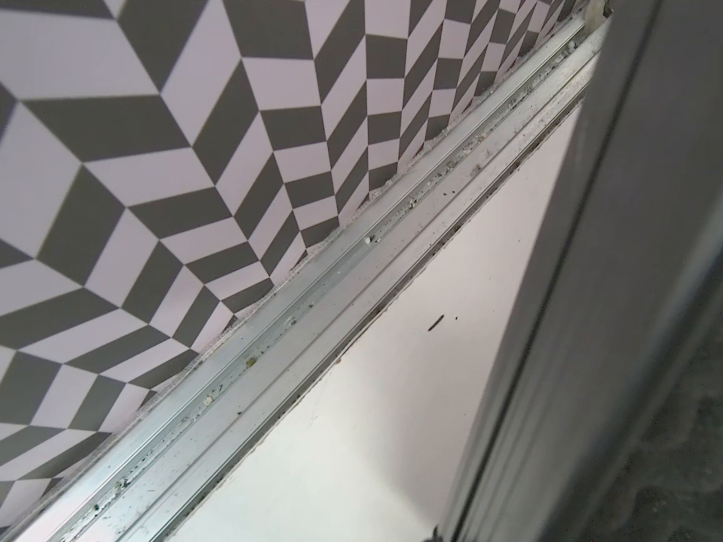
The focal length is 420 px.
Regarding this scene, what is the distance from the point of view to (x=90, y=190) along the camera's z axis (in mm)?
136

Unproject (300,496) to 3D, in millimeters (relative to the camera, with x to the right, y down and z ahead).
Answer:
(-27, 99, 195)

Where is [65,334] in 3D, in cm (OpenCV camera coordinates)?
(-10.4, 2.2, 16.7)

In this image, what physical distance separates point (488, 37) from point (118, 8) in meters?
0.20

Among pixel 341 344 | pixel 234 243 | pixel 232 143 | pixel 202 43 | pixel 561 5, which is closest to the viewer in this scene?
pixel 202 43

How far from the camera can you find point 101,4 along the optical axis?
107 millimetres

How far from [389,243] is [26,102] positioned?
17.1 cm

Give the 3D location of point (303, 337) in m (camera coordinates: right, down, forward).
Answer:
(-0.030, 0.035, 0.233)

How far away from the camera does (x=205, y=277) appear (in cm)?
19.9

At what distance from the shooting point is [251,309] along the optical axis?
0.780 feet

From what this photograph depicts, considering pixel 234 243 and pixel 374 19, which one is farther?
pixel 234 243

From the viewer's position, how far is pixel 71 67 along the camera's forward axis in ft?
0.36

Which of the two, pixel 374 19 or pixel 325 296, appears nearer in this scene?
pixel 374 19

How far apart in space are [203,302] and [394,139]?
0.13 meters

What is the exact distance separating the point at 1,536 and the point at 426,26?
28.7cm

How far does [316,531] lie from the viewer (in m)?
0.19

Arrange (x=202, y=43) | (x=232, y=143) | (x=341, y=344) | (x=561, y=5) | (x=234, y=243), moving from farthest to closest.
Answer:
(x=561, y=5) → (x=341, y=344) → (x=234, y=243) → (x=232, y=143) → (x=202, y=43)

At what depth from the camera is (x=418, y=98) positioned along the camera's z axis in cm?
23.1

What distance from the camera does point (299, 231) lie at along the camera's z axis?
22.8 cm

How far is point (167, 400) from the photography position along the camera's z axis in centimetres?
22.3

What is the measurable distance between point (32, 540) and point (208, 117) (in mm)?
193

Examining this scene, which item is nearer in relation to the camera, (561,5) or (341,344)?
(341,344)

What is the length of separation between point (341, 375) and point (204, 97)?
5.16 inches
